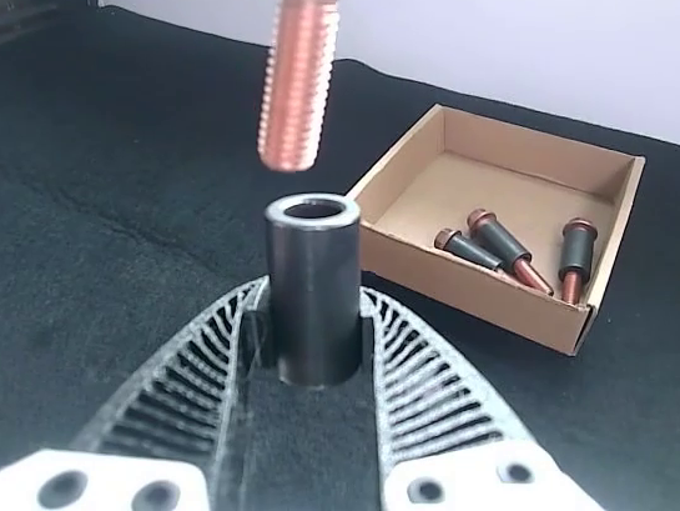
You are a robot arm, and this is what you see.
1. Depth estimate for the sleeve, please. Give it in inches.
4.4 inches
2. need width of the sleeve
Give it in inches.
0.7 inches
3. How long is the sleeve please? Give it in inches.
1.6 inches
